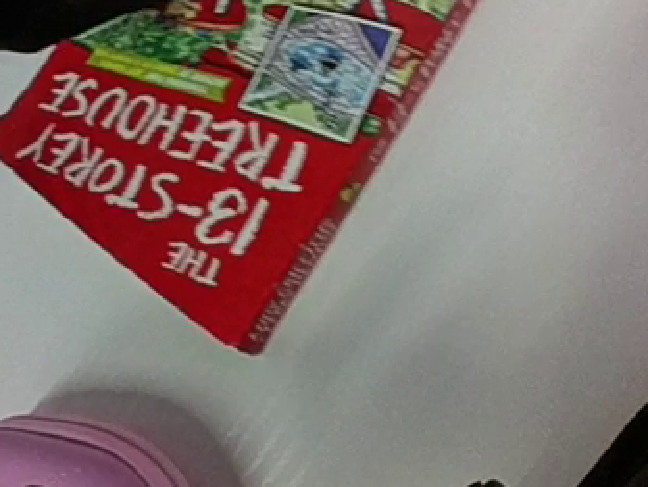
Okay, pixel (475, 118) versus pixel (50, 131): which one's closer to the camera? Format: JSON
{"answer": "pixel (475, 118)"}
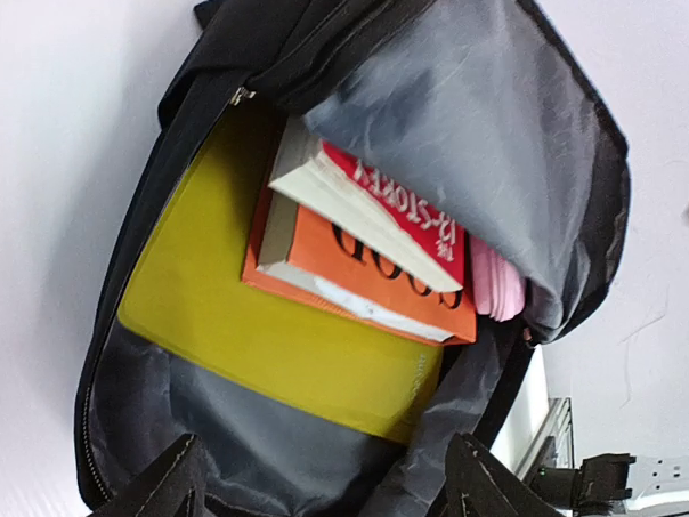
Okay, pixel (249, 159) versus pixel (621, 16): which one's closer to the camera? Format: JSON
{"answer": "pixel (249, 159)"}
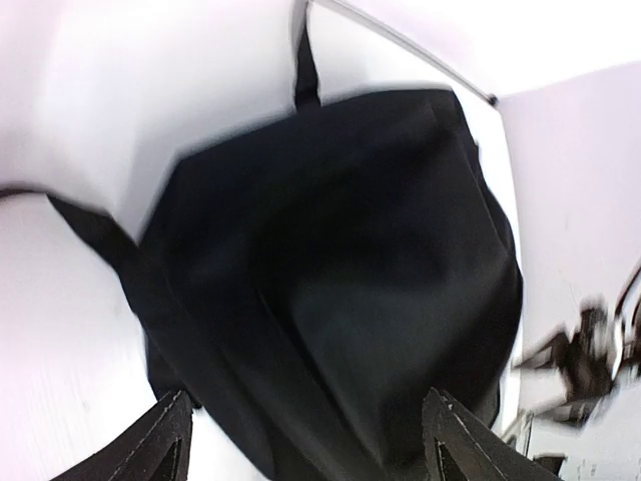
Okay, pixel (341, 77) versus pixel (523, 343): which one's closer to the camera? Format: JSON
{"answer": "pixel (341, 77)"}
